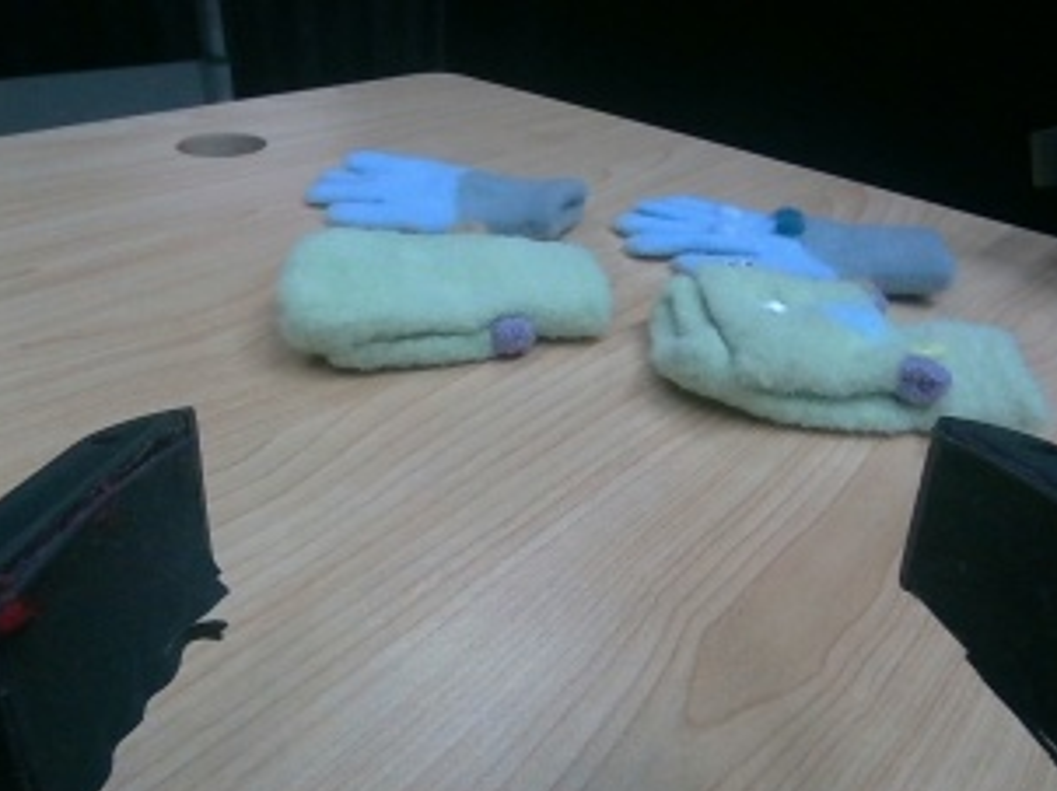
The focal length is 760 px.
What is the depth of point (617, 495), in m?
0.201
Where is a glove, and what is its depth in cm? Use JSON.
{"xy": [390, 190], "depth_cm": 35.8}
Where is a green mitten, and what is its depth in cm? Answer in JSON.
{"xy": [397, 299], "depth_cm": 24.0}
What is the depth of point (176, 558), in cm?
8.2
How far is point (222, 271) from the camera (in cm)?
29.9
